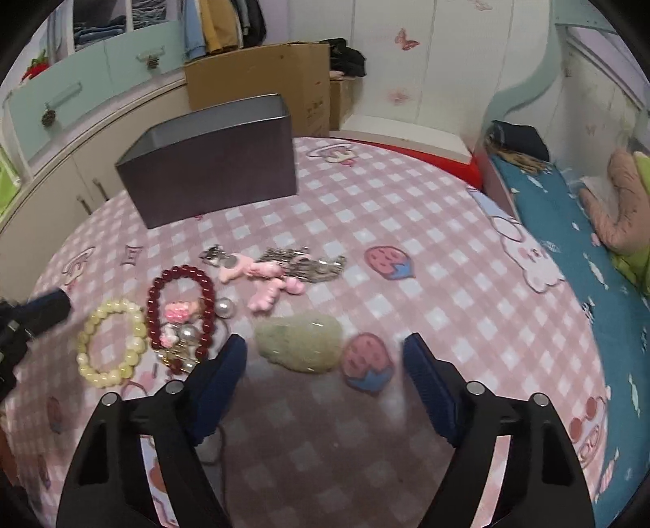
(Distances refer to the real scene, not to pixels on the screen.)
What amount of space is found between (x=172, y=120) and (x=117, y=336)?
0.208 m

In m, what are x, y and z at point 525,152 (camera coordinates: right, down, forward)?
(0.961, -0.580, 0.822)

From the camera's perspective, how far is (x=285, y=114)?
15.8cm

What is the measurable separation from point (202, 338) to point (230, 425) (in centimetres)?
4.8

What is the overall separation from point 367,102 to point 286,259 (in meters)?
1.396

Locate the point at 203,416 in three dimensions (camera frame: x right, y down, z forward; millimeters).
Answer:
(-39, 46, 63)

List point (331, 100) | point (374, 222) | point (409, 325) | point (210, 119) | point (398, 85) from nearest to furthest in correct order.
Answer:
point (409, 325) < point (374, 222) < point (210, 119) < point (331, 100) < point (398, 85)

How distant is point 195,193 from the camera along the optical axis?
0.172 m

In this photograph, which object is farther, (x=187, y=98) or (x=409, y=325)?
(x=187, y=98)

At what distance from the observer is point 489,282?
14.5 centimetres

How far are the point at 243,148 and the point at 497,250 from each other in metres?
0.205

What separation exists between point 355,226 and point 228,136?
0.366 feet

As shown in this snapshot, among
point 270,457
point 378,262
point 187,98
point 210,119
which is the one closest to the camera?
point 270,457

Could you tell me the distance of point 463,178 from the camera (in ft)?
3.253

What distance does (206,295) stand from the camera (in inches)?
5.26

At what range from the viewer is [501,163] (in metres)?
0.881

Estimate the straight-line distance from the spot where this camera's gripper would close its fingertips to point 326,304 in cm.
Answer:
2.1

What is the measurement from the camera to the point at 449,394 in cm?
6.7

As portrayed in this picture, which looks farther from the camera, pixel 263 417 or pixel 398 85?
pixel 398 85

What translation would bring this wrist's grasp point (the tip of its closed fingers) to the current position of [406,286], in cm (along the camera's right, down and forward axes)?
(4.7, -2.8, 1.5)

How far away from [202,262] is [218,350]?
0.066 metres

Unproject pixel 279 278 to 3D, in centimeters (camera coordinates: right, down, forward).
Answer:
(-2.7, 0.3, 14.3)

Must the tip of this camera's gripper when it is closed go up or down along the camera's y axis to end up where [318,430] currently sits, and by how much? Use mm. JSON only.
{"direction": "down", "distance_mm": 35}

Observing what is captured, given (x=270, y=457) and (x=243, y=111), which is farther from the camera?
(x=243, y=111)

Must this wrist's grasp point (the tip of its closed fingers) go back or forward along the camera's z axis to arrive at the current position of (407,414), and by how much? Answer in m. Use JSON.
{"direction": "back", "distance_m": 0.029}

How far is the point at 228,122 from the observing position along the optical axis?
210 millimetres

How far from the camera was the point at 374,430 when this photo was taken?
0.097m
